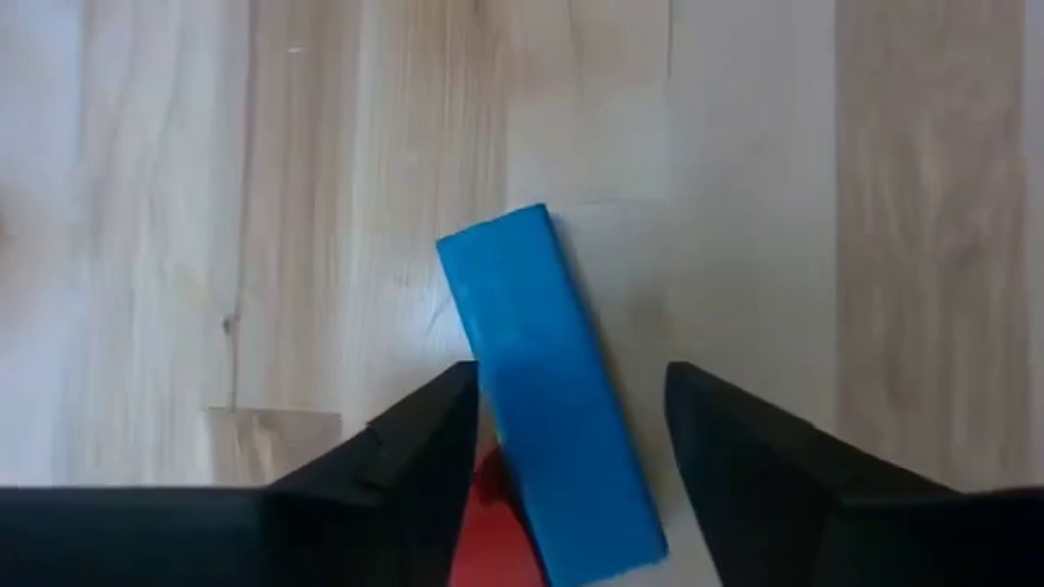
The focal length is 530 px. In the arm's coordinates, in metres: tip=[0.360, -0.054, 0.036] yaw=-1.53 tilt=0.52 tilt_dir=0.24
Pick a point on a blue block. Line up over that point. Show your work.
Blue block: pixel (547, 424)
Going straight down, the gripper lands at: (576, 390)
Offset right in the image ≈ -0.007 m
Offset up in the image ≈ -0.008 m
Image right, in the arm's axes = (cos(yaw), sin(yaw)) = (cos(-1.53), sin(-1.53)) = (0.041, -0.999)
Image up, in the arm's axes = (-sin(yaw), cos(yaw)) = (0.999, 0.041)
Move = offset right × image right + offset up × image up = -0.007 × (0.041, -0.999) + (-0.008) × (0.999, 0.041) = (-0.008, 0.007) m
New position = tip + move = (0.360, -0.054) + (-0.008, 0.007) = (0.352, -0.047) m
Distance to move = √((-0.008)² + 0.007²) = 0.011 m
Already lined up (within 0.02 m)? 0.011 < 0.02, so yes
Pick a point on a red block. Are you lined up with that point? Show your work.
Red block: pixel (486, 519)
Going straight down, the gripper lands at: (576, 390)
Offset right in the image ≈ -0.022 m
Offset up in the image ≈ -0.031 m
Image right, in the arm's axes = (cos(yaw), sin(yaw)) = (cos(-1.53), sin(-1.53)) = (0.041, -0.999)
Image up, in the arm's axes = (-sin(yaw), cos(yaw)) = (0.999, 0.041)
Move = offset right × image right + offset up × image up = -0.022 × (0.041, -0.999) + (-0.031) × (0.999, 0.041) = (-0.032, 0.021) m
New position = tip + move = (0.360, -0.054) + (-0.032, 0.021) = (0.328, -0.033) m
Distance to move = √((-0.032)² + 0.021²) = 0.038 m
Lined up (within 0.02 m)? 0.038 ≥ 0.02, so no
